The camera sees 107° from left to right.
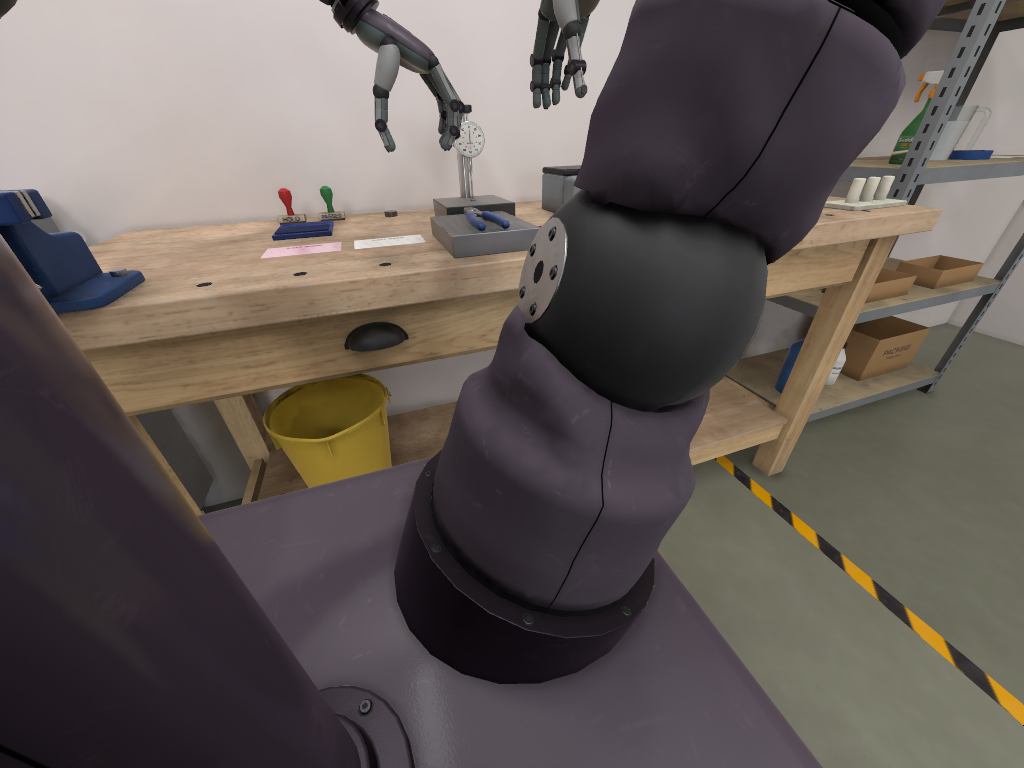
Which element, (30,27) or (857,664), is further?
(857,664)

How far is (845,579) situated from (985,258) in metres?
2.489

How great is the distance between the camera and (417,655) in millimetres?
214

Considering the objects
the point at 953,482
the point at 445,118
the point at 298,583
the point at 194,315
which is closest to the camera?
the point at 298,583

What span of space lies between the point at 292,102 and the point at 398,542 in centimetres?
106.1

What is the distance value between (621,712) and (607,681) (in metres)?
0.014

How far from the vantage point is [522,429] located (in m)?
0.178

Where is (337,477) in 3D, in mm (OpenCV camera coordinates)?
(-415, 223, 913)

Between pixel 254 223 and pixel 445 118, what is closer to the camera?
pixel 445 118

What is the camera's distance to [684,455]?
19.2 centimetres

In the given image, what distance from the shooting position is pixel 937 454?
4.745 ft

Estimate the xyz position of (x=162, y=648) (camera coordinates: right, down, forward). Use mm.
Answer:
(-65, 49, 72)

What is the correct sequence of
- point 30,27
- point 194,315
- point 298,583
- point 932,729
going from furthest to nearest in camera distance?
point 932,729, point 30,27, point 194,315, point 298,583

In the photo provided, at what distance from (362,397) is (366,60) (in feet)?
2.667

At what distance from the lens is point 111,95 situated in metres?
0.784

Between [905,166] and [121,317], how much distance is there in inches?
68.57

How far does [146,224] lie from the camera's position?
901mm

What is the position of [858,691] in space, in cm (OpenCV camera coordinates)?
(75.9, 67.4, 84.0)

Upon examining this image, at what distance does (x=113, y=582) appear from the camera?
0.063 m

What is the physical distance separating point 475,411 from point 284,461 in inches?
46.19

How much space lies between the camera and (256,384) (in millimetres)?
616

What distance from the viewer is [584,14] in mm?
530

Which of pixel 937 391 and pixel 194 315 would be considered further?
pixel 937 391
